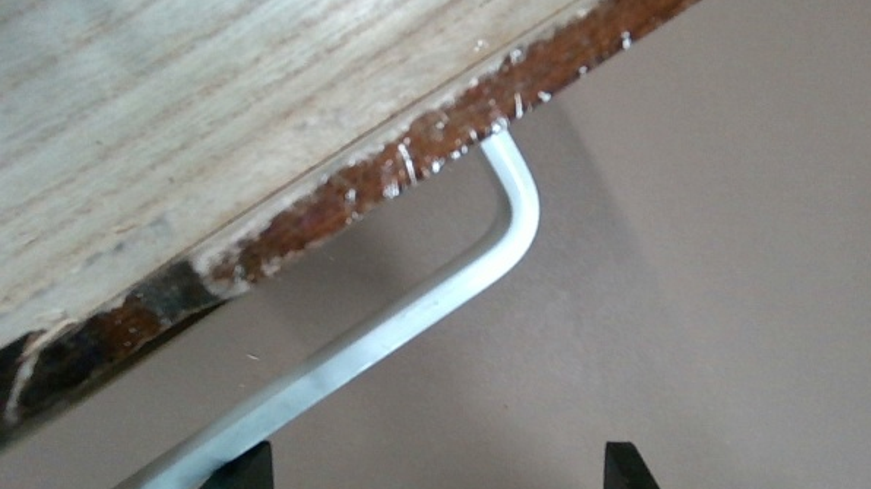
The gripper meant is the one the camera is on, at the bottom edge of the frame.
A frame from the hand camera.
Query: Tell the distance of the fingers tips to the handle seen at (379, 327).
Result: 5.2cm
